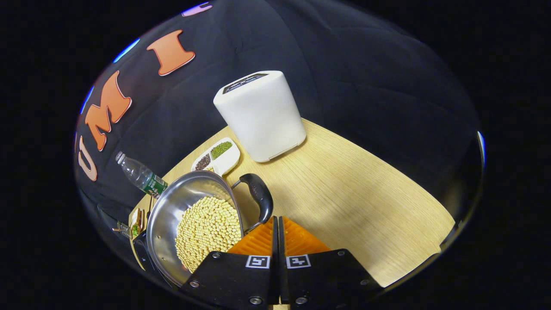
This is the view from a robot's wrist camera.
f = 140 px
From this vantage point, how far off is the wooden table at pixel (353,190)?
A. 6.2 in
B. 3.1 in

A

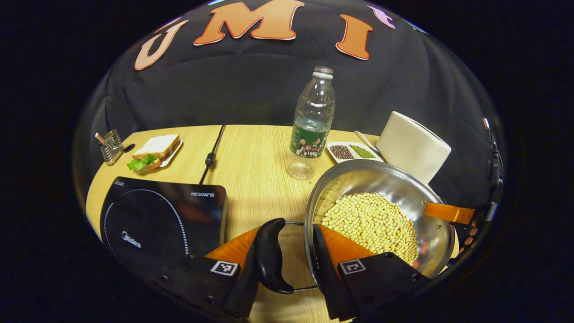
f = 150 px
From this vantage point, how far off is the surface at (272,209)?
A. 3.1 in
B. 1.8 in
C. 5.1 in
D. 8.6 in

D

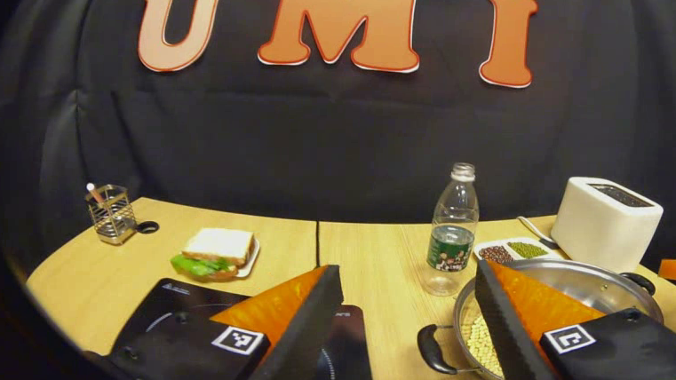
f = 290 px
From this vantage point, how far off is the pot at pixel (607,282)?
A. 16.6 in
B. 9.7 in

B

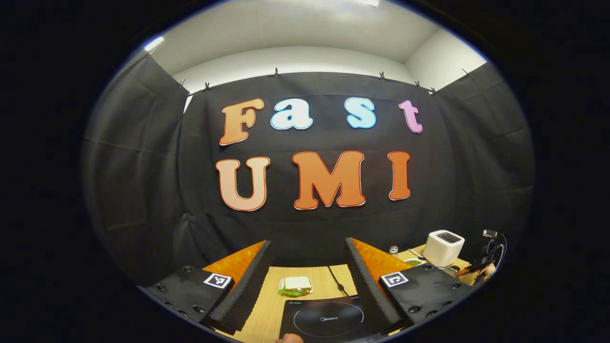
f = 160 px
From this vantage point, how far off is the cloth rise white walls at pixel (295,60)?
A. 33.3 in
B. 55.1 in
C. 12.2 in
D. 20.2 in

B

